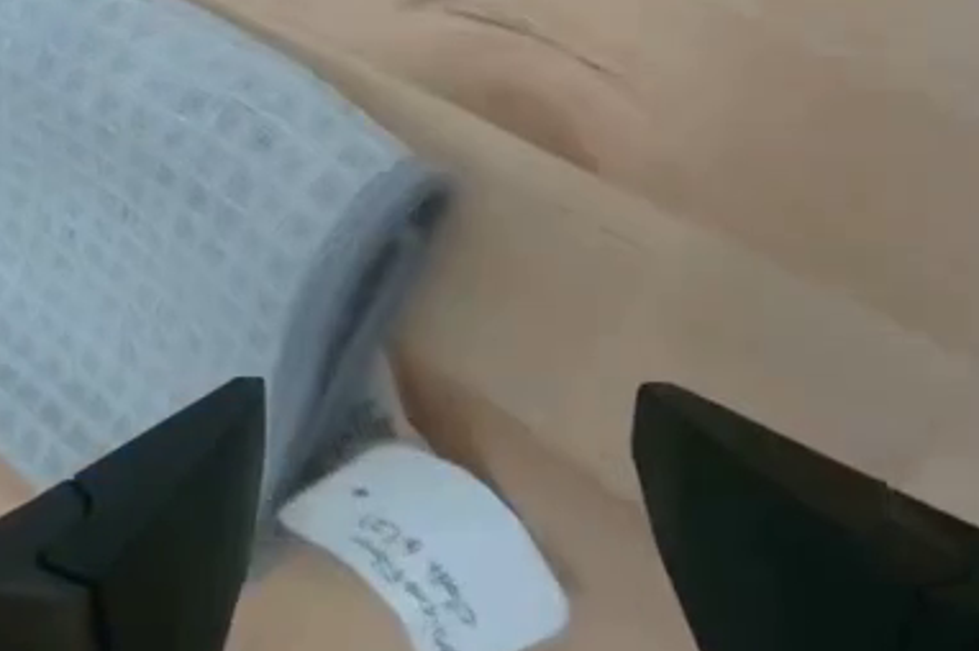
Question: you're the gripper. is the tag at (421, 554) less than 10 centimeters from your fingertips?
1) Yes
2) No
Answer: 1

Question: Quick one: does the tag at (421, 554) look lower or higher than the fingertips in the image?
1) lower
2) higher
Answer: 1

